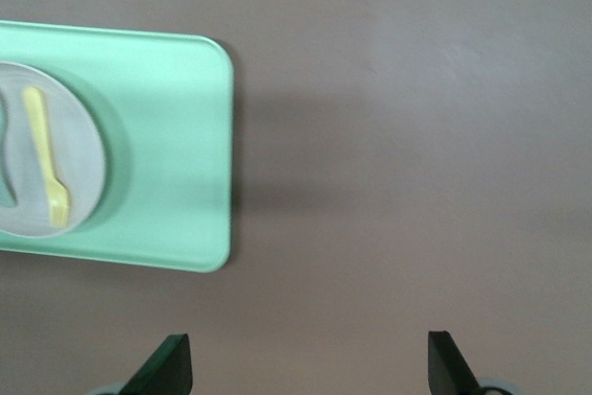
As viewed by the camera, the tray at 154,91 sits, relative to the gripper fingers, on the left.
The direction the plate at 77,145 must move sideways to be horizontally centred in the image is right.
